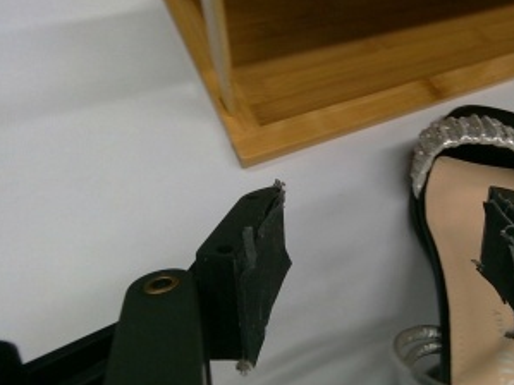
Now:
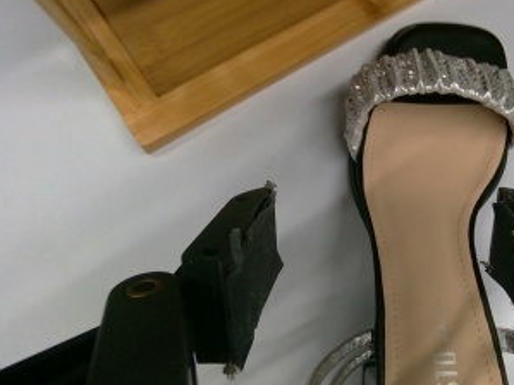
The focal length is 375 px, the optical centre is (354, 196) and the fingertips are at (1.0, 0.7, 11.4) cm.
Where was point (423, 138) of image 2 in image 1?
[478, 186]
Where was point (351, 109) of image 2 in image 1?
[422, 150]
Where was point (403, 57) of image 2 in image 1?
[466, 119]
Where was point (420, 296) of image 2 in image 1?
[478, 306]
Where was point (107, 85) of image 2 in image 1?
[222, 112]
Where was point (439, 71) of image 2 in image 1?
[497, 129]
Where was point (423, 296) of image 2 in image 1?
[481, 306]
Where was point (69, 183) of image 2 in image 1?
[173, 181]
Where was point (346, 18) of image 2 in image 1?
[414, 94]
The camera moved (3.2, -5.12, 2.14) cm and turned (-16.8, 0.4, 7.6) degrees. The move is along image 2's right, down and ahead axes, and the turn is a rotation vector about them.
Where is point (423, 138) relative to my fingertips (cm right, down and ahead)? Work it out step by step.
Match in image 1: (478, 186)
Lens distortion: small
Without the rotation = (478, 186) rotated by (16.8, -0.4, -7.6) degrees = (472, 55)
Parallax in y = 55 − 138 = -83 px
Pixels from centre = 55 − 196 = -141 px
Depth = (focal length × move down − pixels from centre × move ahead) / parallax = (375 × (-5.12) − (-141) × 2.14) / (-83) = (-1920 − (-301.74)) / (-83) = -1618.26 / (-83) = 19.5 cm
Right of the camera = (x − centre x) × depth / focal length = (423 − 354) × 19.5 / 375 = 3.6 cm
Down from the camera = (y − centre y) × depth / focal length = (138 − 196) × 19.5 / 375 = -3.0 cm
From the fingertips = (right, down, depth) − fingertips = (3.6, -3.0, 19.5) − (1.0, 0.7, 11.4) = (2.6, -3.7, 8.1) cm
Between the fingers? no
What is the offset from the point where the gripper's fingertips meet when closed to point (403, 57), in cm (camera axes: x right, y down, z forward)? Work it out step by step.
Match in image 1: (466, 119)
Lens distortion: small
Without the rotation = (466, 119) rotated by (16.8, -0.4, -7.6) degrees = (456, -23)
Parallax in y = -23 − 57 = -80 px
Pixels from centre = -23 − 196 = -219 px
Depth = (focal length × move down − pixels from centre × move ahead) / parallax = (375 × (-5.12) − (-219) × 2.14) / (-80) = (-1920 − (-468.66)) / (-80) = -1451.34 / (-80) = 18.1 cm
Right of the camera = (x − centre x) × depth / focal length = (403 − 354) × 18.1 / 375 = 2.4 cm
Down from the camera = (y − centre y) × depth / focal length = (57 − 196) × 18.1 / 375 = -6.7 cm
From the fingertips = (right, down, depth) − fingertips = (2.4, -6.7, 18.1) − (1.0, 0.7, 11.4) = (1.4, -7.4, 6.7) cm
Between the fingers? no
